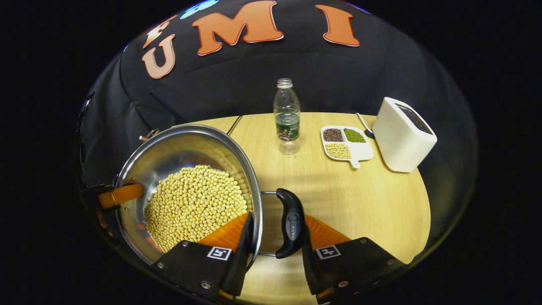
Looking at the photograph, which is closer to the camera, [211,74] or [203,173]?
[203,173]

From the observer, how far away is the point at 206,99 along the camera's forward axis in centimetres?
51.9

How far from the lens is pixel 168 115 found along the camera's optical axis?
55.4cm

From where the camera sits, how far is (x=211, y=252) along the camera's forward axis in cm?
6.3

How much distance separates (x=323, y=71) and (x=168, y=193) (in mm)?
653

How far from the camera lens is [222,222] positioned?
16.2 cm

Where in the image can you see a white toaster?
(402, 135)

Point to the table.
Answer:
[360, 203]

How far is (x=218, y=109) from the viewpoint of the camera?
570 millimetres

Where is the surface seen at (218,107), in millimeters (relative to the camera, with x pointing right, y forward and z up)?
(-233, 558, 302)

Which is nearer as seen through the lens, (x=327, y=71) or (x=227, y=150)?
(x=227, y=150)

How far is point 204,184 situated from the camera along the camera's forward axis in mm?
199

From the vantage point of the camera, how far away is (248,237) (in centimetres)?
10.0

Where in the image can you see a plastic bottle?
[287, 120]

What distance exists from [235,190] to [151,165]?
168mm

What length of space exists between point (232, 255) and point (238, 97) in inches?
24.22

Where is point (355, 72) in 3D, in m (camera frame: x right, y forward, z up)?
(0.358, 0.369, 0.438)

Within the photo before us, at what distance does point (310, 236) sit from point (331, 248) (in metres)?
0.03

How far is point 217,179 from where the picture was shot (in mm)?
204

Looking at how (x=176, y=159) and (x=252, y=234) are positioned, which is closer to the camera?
(x=252, y=234)
